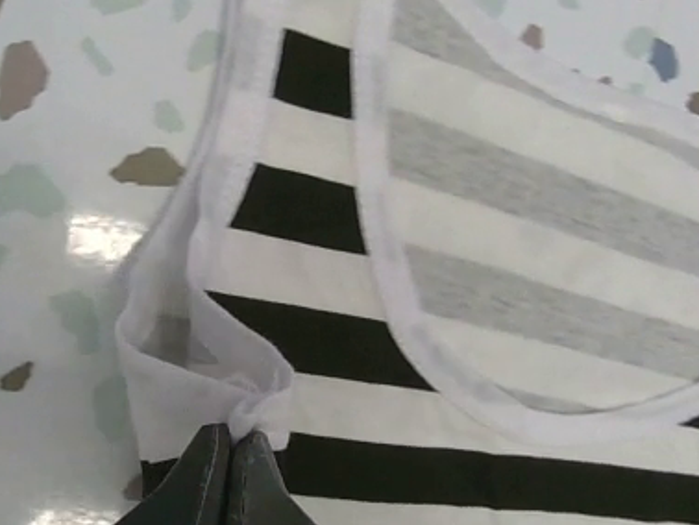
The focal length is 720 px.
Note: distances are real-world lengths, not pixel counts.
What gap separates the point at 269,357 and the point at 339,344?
0.118 feet

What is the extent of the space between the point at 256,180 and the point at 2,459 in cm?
10.5

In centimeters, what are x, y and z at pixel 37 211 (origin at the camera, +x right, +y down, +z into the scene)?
(-8.3, -1.4, 18.6)

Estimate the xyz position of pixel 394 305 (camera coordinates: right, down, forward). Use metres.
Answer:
(0.014, 0.014, 0.229)

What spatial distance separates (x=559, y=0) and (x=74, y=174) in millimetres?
169

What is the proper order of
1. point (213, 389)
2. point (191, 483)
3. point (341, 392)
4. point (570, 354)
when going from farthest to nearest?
1. point (570, 354)
2. point (341, 392)
3. point (213, 389)
4. point (191, 483)

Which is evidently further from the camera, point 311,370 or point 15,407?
point 311,370

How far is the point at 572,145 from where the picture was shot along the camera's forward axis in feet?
0.85

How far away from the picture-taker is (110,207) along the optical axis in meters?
0.19

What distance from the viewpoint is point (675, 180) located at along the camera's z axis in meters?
0.28

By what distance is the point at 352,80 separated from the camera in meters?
0.22

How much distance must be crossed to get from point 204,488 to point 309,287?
11.8cm

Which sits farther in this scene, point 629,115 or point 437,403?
point 629,115

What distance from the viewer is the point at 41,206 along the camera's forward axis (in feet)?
0.61

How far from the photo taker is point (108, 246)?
19.4 cm

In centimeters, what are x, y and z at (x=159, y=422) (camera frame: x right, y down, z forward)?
(-5.2, 4.4, 19.1)

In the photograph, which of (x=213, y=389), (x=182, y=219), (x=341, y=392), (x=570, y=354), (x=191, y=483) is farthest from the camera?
(x=570, y=354)

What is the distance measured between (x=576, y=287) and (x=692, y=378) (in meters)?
0.07

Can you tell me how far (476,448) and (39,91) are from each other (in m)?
0.17

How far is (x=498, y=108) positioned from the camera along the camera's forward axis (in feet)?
0.81

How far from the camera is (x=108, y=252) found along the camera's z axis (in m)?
0.19

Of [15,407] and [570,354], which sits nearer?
[15,407]

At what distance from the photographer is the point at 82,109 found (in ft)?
0.62
